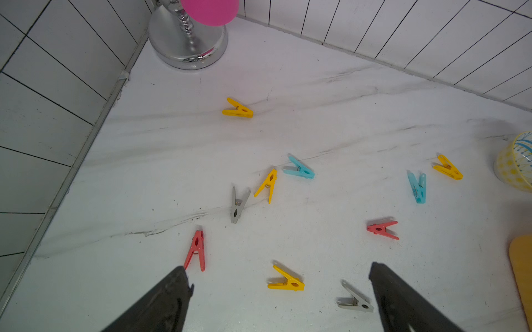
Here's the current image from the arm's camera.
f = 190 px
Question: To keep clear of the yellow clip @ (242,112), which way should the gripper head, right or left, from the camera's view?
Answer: right

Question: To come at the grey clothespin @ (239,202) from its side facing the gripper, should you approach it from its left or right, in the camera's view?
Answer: right

